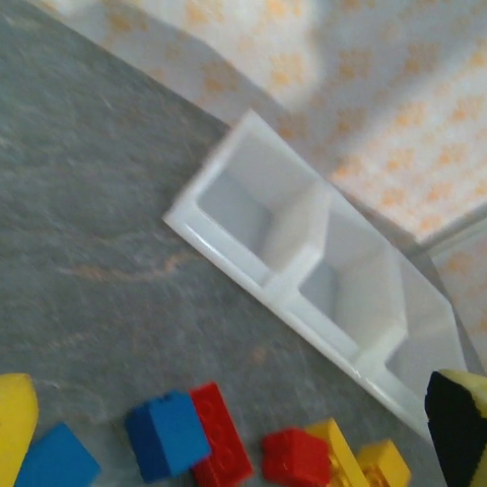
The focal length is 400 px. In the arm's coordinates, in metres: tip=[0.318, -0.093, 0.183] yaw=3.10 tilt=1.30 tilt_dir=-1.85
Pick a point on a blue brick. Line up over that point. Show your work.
Blue brick: at (168, 435)
Going straight down, the gripper lands: below the picture
Error right in the picture ≈ 0.069 m
Error up in the picture ≈ 0.039 m
Picture right, in the arm's axes = (cos(yaw), sin(yaw)) = (cos(3.10), sin(3.10)) = (-0.999, 0.042)
Picture up, in the arm's axes = (-sin(yaw), cos(yaw)) = (-0.042, -0.999)
Move = error right × picture right + error up × picture up = 0.069 × (-0.999, 0.042) + 0.039 × (-0.042, -0.999) = (-0.071, -0.036) m
Goal = tip + move = (0.318, -0.093) + (-0.071, -0.036) = (0.247, -0.129) m
Length of the move = √((-0.071)² + (-0.036)²) = 0.080 m
Lined up before moving (within 0.02 m)? 0.080 ≥ 0.02, so no
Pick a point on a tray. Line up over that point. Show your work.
Tray: at (281, 294)
Going straight down, the gripper lands: below the picture
Error right in the picture ≈ 0.165 m
Error up in the picture ≈ 0.176 m
Picture right, in the arm's axes = (cos(yaw), sin(yaw)) = (cos(3.10), sin(3.10)) = (-0.999, 0.042)
Picture up, in the arm's axes = (-sin(yaw), cos(yaw)) = (-0.042, -0.999)
Move = error right × picture right + error up × picture up = 0.165 × (-0.999, 0.042) + 0.176 × (-0.042, -0.999) = (-0.172, -0.169) m
Goal = tip + move = (0.318, -0.093) + (-0.172, -0.169) = (0.146, -0.262) m
Length of the move = √((-0.172)² + (-0.169)²) = 0.241 m
Lined up before moving (within 0.02 m)? 0.241 ≥ 0.02, so no
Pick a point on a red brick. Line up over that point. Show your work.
Red brick: at (220, 437)
Going straight down, the gripper lands: below the picture
Error right in the picture ≈ 0.117 m
Error up in the picture ≈ 0.050 m
Picture right, in the arm's axes = (cos(yaw), sin(yaw)) = (cos(3.10), sin(3.10)) = (-0.999, 0.042)
Picture up, in the arm's axes = (-sin(yaw), cos(yaw)) = (-0.042, -0.999)
Move = error right × picture right + error up × picture up = 0.117 × (-0.999, 0.042) + 0.050 × (-0.042, -0.999) = (-0.119, -0.045) m
Goal = tip + move = (0.318, -0.093) + (-0.119, -0.045) = (0.199, -0.138) m
Length of the move = √((-0.119)² + (-0.045)²) = 0.127 m
Lined up before moving (within 0.02 m)? 0.127 ≥ 0.02, so no
